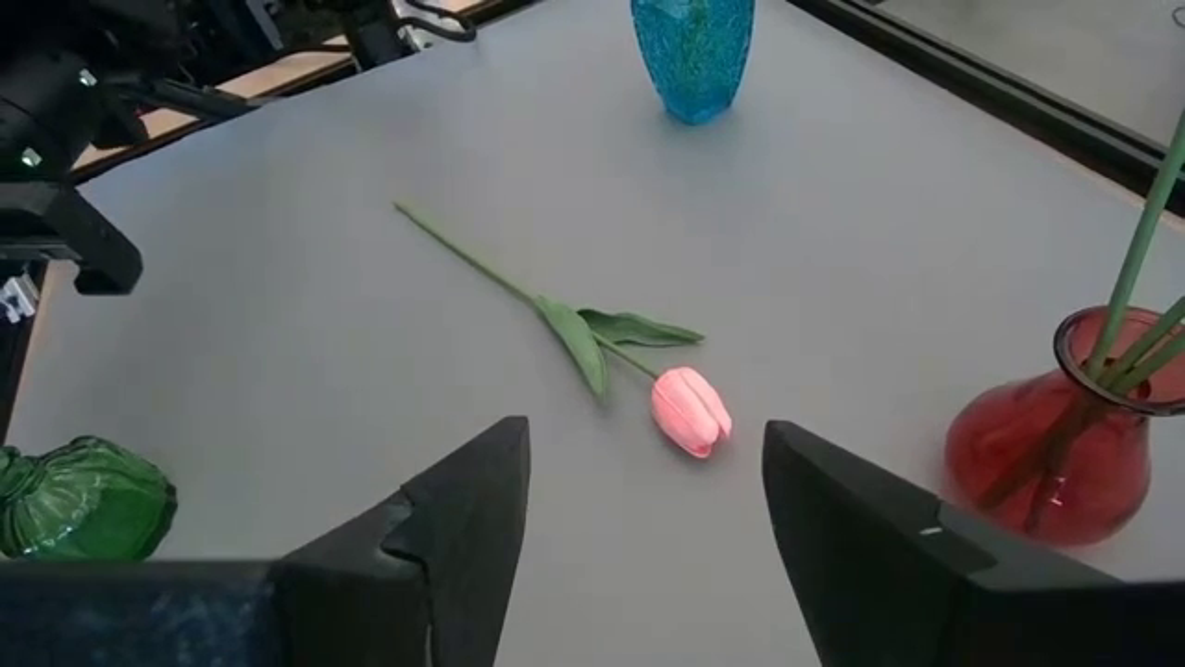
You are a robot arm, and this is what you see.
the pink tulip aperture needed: 2 in
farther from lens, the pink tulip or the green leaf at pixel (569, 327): the green leaf
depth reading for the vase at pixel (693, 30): 16 in
